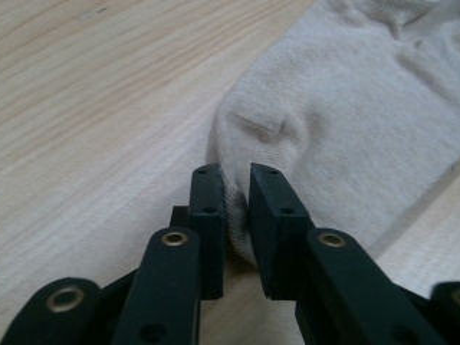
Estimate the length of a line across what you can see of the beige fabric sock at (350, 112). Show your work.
Actual size ≈ 8.8 cm
Endpoints: (279, 40), (426, 189)
Apparent size = √((426 - 279)² + (189 - 40)²) = 209 px
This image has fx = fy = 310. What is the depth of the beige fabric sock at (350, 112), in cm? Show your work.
Distance from the camera = focal length × actual size / apparent size = 310 × 8.8 / 209 = 13.1 cm
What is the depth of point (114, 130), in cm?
13.5
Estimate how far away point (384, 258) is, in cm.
10.4
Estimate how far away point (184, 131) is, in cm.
13.5
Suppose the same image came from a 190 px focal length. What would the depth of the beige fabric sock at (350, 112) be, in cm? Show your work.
Distance from the camera = focal length × actual size / apparent size = 190 × 8.8 / 209 = 8.0 cm
